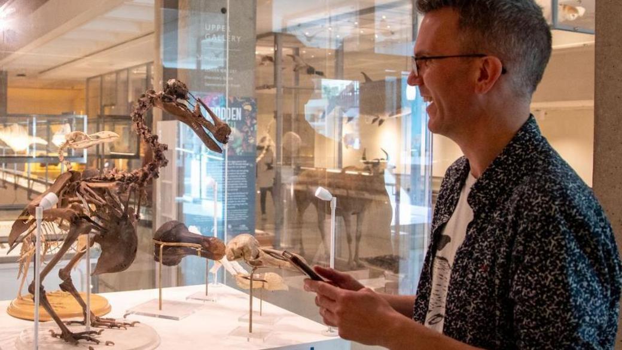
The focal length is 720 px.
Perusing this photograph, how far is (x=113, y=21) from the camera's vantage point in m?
5.02

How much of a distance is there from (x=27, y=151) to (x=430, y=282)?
3.64 meters

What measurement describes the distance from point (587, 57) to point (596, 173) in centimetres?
240

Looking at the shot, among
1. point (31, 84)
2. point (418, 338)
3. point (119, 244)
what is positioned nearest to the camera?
point (418, 338)

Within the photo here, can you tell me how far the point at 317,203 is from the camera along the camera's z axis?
20.0 ft

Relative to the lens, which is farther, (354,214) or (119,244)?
(354,214)

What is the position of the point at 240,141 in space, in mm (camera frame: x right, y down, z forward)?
(-549, -259, 5582)

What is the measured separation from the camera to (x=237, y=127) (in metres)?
5.56

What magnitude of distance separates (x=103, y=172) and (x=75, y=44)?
2.20 m

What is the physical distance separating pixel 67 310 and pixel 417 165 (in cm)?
352

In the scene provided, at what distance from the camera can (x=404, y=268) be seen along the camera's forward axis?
600cm

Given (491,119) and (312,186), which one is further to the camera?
(312,186)

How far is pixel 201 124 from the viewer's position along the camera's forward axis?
2.88 metres

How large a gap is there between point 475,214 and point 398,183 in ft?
15.1

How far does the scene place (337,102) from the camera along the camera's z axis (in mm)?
5988

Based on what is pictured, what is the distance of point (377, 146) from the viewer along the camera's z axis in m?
5.97

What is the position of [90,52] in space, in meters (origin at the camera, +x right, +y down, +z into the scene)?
(-1.49, -0.83, 4.88)

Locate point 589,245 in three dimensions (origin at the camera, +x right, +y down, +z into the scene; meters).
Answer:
(0.47, 0.12, 1.23)

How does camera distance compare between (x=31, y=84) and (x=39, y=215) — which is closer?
(x=39, y=215)

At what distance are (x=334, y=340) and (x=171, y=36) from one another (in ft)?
10.3

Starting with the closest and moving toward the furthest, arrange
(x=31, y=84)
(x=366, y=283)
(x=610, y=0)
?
1. (x=610, y=0)
2. (x=31, y=84)
3. (x=366, y=283)

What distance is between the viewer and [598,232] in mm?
1232

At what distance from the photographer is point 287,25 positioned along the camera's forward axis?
20.3 feet
